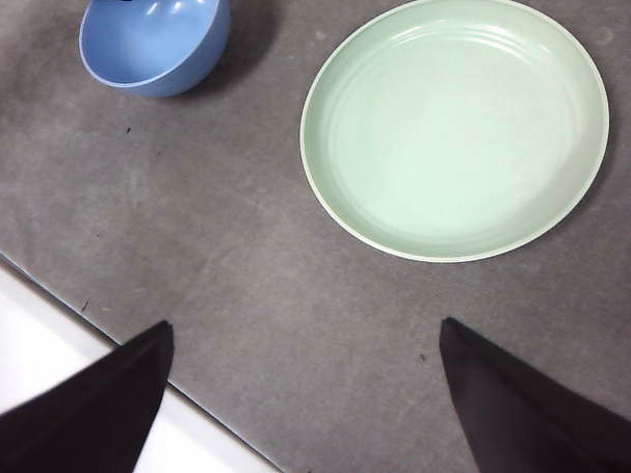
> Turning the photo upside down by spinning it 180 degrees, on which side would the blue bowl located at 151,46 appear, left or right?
right
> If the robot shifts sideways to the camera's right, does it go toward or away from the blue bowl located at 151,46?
away from
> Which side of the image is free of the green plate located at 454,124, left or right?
left
